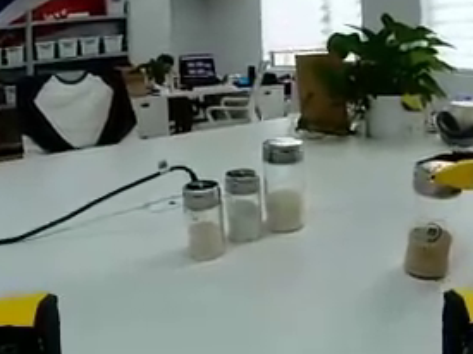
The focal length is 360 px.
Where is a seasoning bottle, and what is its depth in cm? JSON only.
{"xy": [282, 152], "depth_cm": 46.6}
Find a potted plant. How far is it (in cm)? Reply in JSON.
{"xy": [389, 64], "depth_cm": 96.1}
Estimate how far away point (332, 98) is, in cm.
106.8
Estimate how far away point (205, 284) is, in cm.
36.5
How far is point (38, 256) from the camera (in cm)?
40.4
